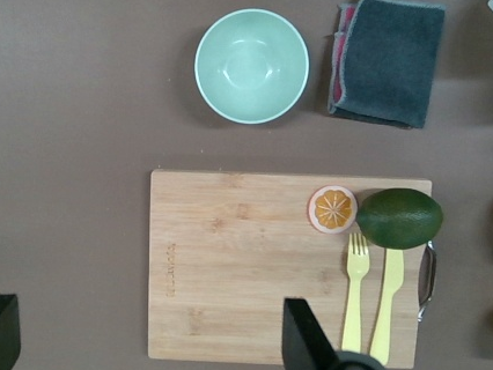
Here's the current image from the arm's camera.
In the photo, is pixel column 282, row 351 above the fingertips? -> No.
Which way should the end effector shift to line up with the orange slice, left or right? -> Right.
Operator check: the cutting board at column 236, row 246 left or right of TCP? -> Right.
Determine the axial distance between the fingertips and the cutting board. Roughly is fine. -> Approximately 361 millimetres.
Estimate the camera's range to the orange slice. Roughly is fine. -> Approximately 521 millimetres.
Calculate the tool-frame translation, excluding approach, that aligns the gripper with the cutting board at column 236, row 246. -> Right by 76 millimetres, down by 104 millimetres.
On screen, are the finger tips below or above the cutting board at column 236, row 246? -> Below.
